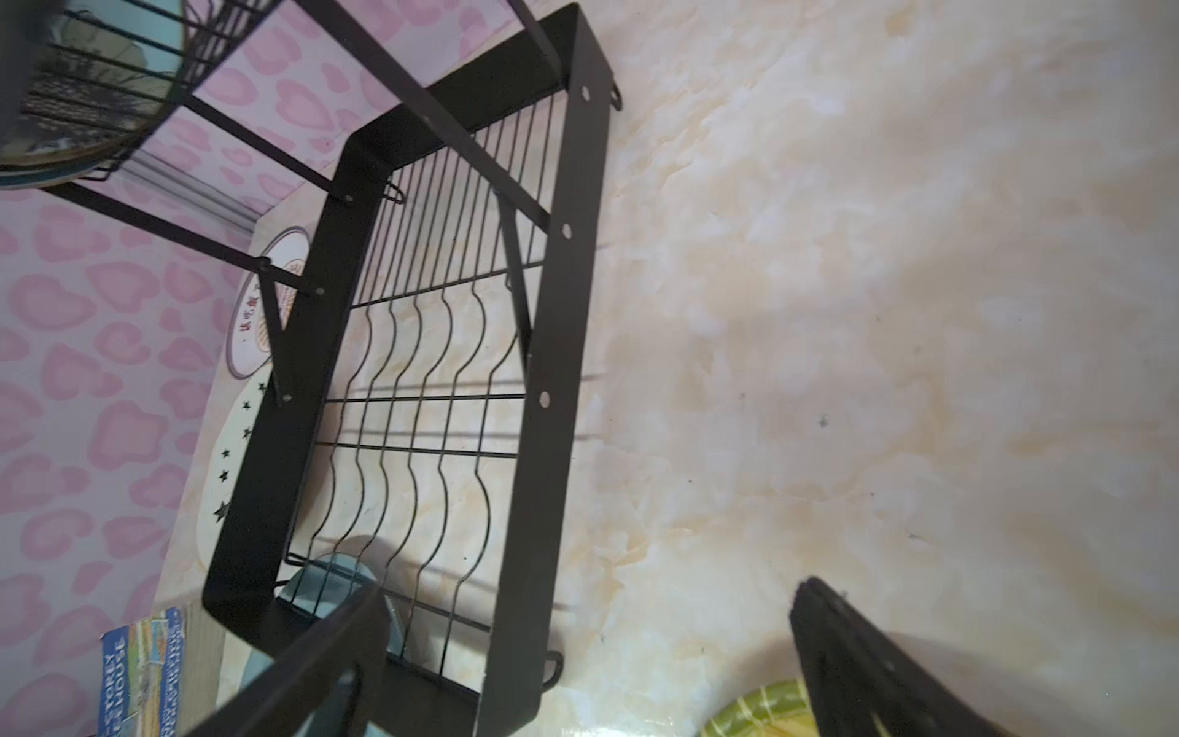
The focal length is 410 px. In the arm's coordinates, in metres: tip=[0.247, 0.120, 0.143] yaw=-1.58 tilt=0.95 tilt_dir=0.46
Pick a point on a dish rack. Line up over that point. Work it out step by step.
Dish rack: pixel (452, 269)
Going straight down, the gripper lands at: (728, 566)
Gap right in the picture ≈ -0.219 m
Gap up in the picture ≈ 0.227 m
Picture right, in the arm's axes = (cos(yaw), sin(yaw)) = (cos(-1.58), sin(-1.58)) = (-0.009, -1.000)
Picture up, in the arm's axes = (-sin(yaw), cos(yaw)) = (1.000, -0.009)
Move = gap right × picture right + gap up × picture up = -0.219 × (-0.009, -1.000) + 0.227 × (1.000, -0.009) = (0.229, 0.217) m
Goal = tip + move = (0.247, 0.120) + (0.229, 0.217) = (0.476, 0.337) m
Distance to move = √(0.229² + 0.217²) = 0.315 m
Lined up to begin with (within 0.02 m)? 0.315 ≥ 0.02, so no
